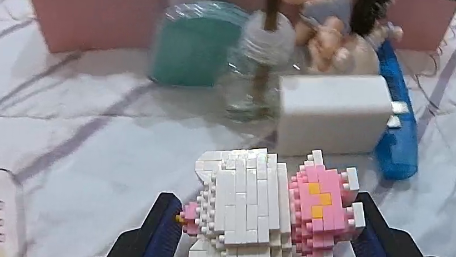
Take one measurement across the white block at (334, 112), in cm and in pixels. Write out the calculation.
Physical size ≈ 3.7 cm
Edges: (334, 75), (335, 153)
Apparent size = √((335 - 334)² + (153 - 75)²) = 78 px
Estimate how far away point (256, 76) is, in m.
0.159
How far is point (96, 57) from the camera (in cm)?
19.4
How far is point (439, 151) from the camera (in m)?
0.176
